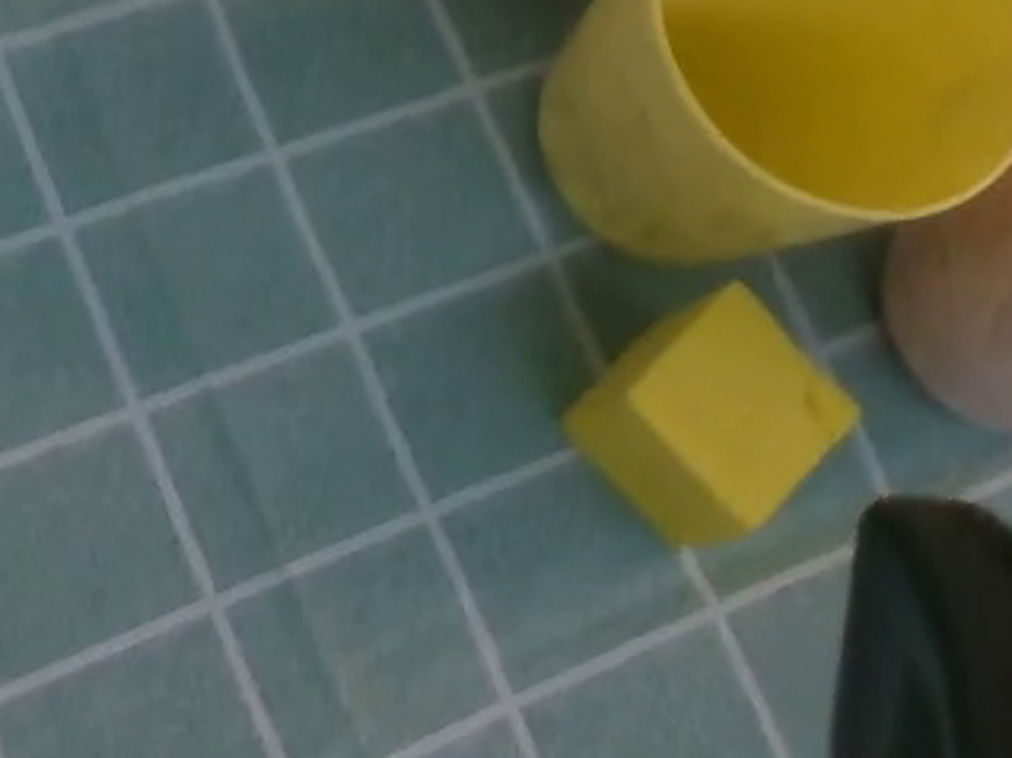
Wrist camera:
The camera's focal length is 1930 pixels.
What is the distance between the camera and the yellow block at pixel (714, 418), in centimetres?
I'd say 36.9 centimetres.

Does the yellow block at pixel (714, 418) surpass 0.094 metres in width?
No.

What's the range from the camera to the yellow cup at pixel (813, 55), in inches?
About 15.8 inches.

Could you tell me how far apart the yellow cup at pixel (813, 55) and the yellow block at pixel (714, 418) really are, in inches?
Roughly 3.2 inches.

